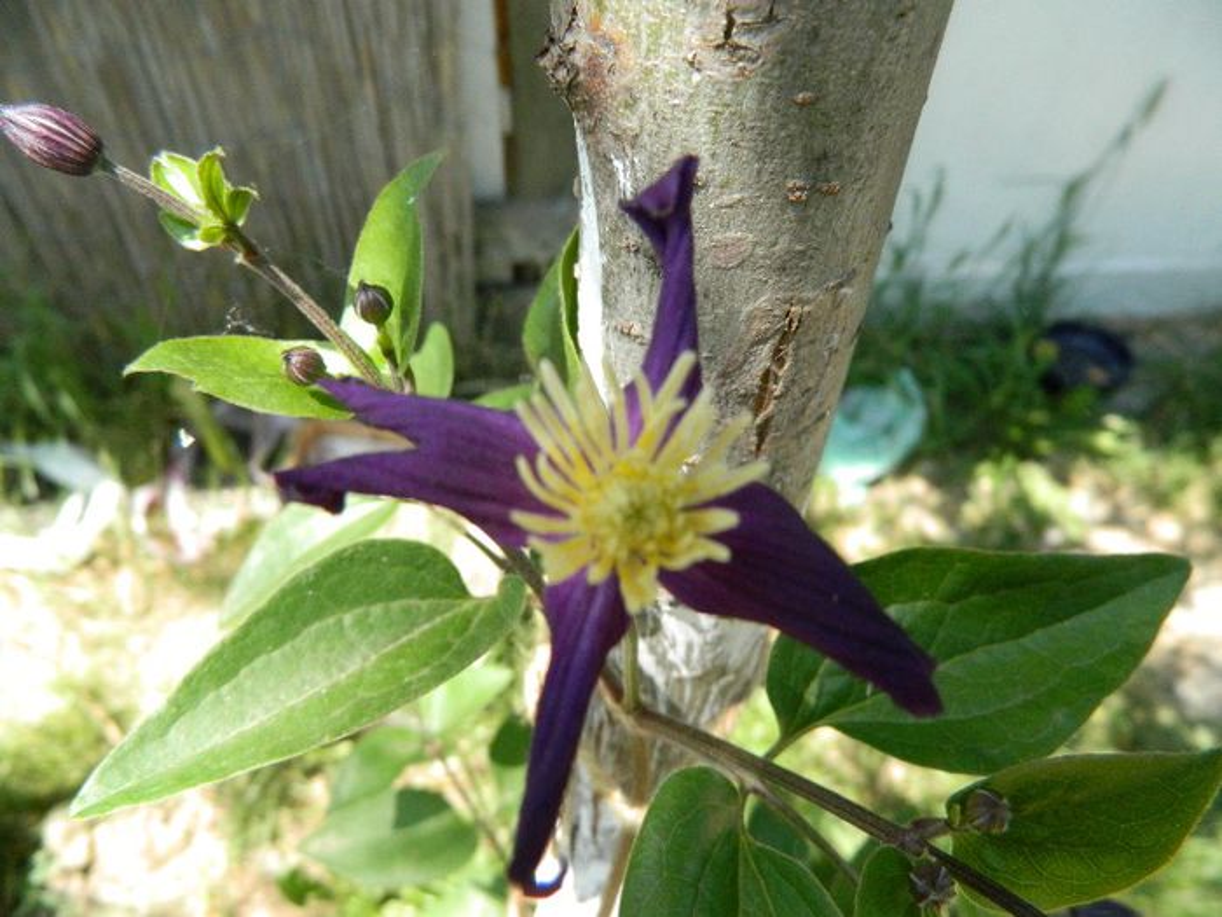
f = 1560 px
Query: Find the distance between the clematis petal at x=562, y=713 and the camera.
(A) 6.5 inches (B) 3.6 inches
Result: A
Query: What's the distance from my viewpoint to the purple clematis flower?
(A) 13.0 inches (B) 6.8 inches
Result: B
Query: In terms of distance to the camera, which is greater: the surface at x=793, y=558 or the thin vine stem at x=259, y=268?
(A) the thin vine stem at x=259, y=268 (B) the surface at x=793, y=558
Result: A
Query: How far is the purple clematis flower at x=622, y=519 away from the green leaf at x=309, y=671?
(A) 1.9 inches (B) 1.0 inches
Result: A
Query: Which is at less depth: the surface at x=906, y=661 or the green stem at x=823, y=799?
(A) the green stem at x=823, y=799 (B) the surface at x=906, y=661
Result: B
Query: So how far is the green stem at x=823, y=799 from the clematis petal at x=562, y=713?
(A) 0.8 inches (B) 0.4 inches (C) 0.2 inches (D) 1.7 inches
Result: D
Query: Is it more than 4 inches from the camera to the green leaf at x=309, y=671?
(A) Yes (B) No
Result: A
